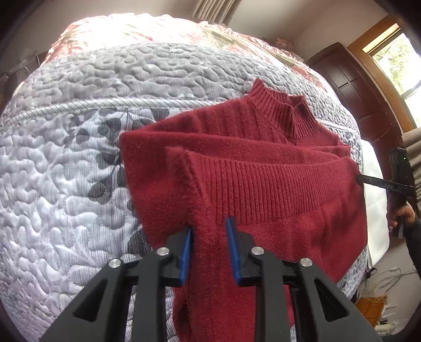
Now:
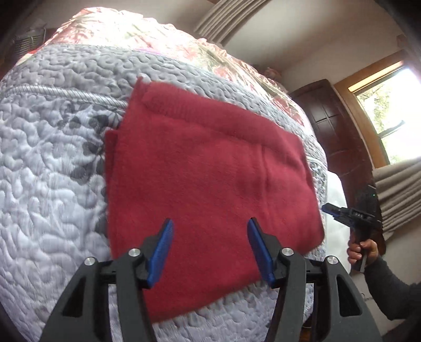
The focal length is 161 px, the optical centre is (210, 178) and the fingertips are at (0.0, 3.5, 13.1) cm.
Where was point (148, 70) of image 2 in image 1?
[154, 59]
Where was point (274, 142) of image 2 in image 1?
[309, 118]
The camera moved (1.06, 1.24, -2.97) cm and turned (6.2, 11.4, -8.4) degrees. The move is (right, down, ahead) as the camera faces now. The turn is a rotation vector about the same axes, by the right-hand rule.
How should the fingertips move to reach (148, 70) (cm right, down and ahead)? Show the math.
In image 1: (154, 59)
Lens distortion: too large to triangulate
Depth by eye ≈ 21.6 cm
Right of the camera ≈ -10.5 cm
Down from the camera ≈ -18.6 cm
From the fingertips = (right, down, depth) − fingertips = (-10.5, -18.6, 21.6) − (0.0, 3.5, 13.1) = (-10.5, -22.1, 8.5) cm
Between the fingers? no
